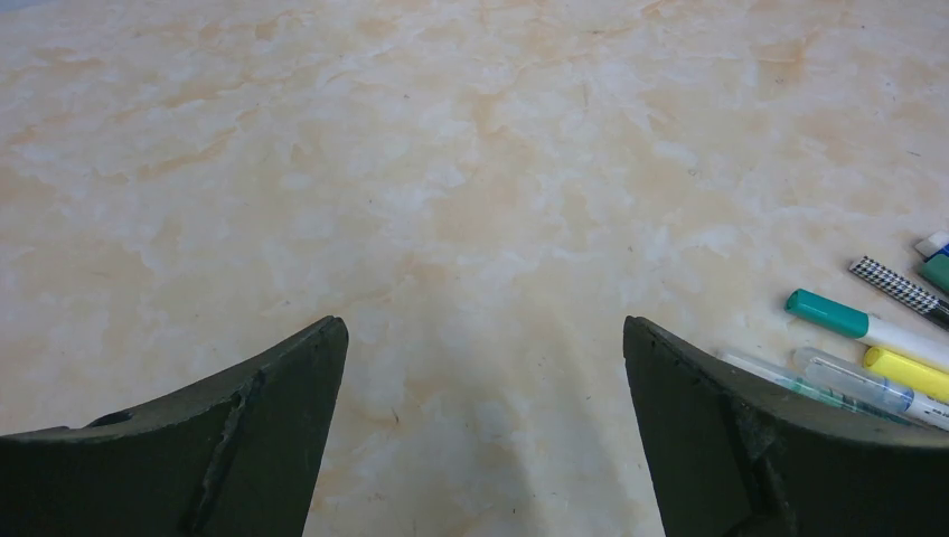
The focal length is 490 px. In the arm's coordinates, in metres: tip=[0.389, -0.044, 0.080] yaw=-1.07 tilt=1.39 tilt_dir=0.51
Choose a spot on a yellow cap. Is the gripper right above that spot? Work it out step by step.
Yellow cap: at (904, 370)
Going straight down, the gripper lands at: (489, 392)
Error right in the picture ≈ 0.176 m
Error up in the picture ≈ 0.006 m
Picture right, in the arm's axes = (cos(yaw), sin(yaw)) = (cos(-1.07), sin(-1.07)) = (0.480, -0.877)
Picture up, in the arm's axes = (-sin(yaw), cos(yaw)) = (0.877, 0.480)
Move = error right · picture right + error up · picture up = 0.176 · (0.480, -0.877) + 0.006 · (0.877, 0.480) = (0.090, -0.151) m
New position = tip + move = (0.389, -0.044) + (0.090, -0.151) = (0.479, -0.195) m
Length of the move = √(0.090² + (-0.151)²) = 0.176 m
Lined up (within 0.02 m)? 0.176 ≥ 0.02, so no
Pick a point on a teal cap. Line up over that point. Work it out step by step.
Teal cap: at (826, 312)
Going straight down, the gripper lands at: (489, 392)
Error right in the picture ≈ 0.150 m
Error up in the picture ≈ 0.032 m
Picture right, in the arm's axes = (cos(yaw), sin(yaw)) = (cos(-1.07), sin(-1.07)) = (0.480, -0.877)
Picture up, in the arm's axes = (-sin(yaw), cos(yaw)) = (0.877, 0.480)
Move = error right · picture right + error up · picture up = 0.150 · (0.480, -0.877) + 0.032 · (0.877, 0.480) = (0.100, -0.116) m
New position = tip + move = (0.389, -0.044) + (0.100, -0.116) = (0.489, -0.160) m
Length of the move = √(0.100² + (-0.116)²) = 0.153 m
Lined up to begin with (within 0.02 m)? 0.153 ≥ 0.02, so no
